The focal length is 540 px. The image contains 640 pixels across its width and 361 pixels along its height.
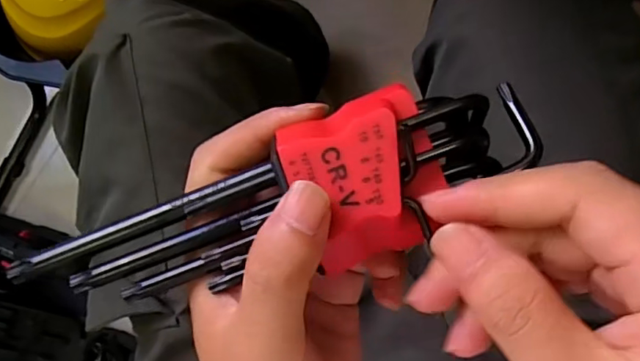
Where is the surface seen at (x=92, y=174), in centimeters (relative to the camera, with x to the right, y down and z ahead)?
(-16.0, -0.4, 37.8)

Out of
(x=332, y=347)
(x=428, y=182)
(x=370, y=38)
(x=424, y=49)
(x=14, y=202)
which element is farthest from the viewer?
(x=14, y=202)

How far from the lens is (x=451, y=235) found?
0.501 ft

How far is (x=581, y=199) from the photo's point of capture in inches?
5.54

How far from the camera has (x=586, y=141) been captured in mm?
361

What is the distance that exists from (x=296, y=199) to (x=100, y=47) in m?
0.26

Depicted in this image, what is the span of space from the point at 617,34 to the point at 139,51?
1.062ft

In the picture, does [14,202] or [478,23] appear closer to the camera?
[478,23]

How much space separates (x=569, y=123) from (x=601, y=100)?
0.093 feet

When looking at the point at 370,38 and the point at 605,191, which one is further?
the point at 370,38

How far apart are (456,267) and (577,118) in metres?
0.26

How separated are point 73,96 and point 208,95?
97mm

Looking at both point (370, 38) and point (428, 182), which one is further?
point (370, 38)

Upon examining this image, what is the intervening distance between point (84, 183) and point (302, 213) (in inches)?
11.13

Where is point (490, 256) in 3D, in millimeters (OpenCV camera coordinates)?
(47, 21, 148)

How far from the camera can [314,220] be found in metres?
0.16

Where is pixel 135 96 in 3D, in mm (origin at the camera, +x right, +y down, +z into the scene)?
(-122, -55, 355)

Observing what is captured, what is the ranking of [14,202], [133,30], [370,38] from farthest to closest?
1. [14,202]
2. [370,38]
3. [133,30]

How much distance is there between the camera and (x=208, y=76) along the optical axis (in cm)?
36.5

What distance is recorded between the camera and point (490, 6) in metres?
0.38

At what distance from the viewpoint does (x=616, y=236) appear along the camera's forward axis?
0.445 feet

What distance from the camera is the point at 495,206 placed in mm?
152

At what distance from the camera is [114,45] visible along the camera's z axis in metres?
0.36
